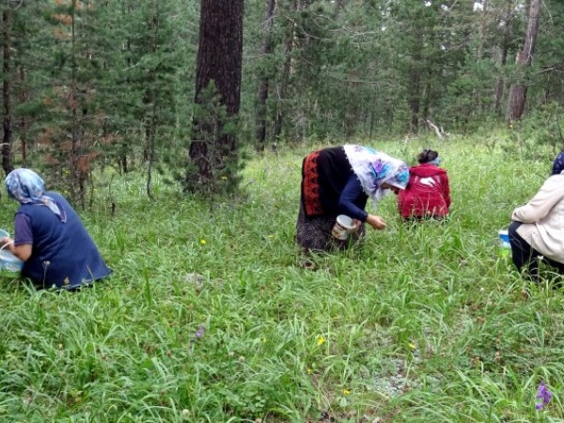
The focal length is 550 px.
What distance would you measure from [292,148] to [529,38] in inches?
282

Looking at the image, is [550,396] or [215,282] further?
[215,282]

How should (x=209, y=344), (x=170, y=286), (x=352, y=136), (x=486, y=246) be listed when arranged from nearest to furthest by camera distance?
1. (x=209, y=344)
2. (x=170, y=286)
3. (x=486, y=246)
4. (x=352, y=136)

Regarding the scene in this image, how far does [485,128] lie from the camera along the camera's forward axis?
53.3 feet

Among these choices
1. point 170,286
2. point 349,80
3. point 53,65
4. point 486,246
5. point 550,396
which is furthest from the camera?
point 349,80

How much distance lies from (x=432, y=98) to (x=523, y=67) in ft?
55.9

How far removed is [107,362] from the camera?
3297 millimetres

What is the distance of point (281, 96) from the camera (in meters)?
16.4

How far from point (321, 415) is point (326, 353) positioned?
58cm

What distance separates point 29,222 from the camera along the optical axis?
177 inches

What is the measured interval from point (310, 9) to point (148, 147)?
23.6 feet

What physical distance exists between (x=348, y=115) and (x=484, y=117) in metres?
10.7

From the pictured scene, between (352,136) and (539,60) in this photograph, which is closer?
(539,60)

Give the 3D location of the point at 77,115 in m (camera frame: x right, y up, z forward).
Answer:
(-2.73, 1.29, 7.25)

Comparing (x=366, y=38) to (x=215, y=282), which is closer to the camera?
(x=215, y=282)

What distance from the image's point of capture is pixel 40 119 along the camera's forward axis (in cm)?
860

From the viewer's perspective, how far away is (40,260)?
14.9ft

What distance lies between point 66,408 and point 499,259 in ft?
12.1

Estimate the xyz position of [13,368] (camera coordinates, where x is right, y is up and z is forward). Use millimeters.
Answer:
(-1614, -947, 3254)

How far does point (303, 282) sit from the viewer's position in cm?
466

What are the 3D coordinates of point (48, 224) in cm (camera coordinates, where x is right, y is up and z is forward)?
(-196, -11, 455)

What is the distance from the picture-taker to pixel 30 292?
4272 mm

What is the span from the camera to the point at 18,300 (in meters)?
4.22
